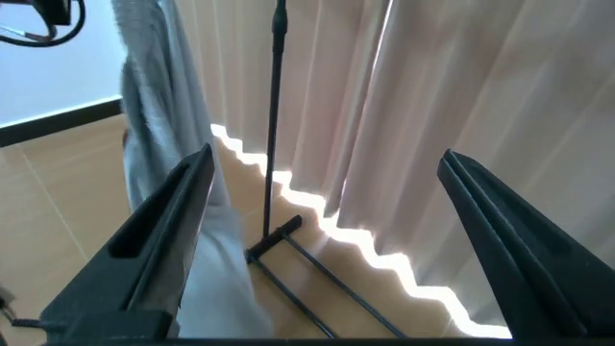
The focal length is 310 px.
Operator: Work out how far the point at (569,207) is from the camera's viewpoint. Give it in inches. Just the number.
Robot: 28.2
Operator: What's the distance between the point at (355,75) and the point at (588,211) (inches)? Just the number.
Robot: 26.3
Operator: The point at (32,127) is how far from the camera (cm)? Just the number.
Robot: 159.2
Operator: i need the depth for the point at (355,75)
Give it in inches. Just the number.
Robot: 36.4
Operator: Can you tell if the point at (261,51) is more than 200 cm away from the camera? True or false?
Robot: False.
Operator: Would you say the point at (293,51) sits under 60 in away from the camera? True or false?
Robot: True.
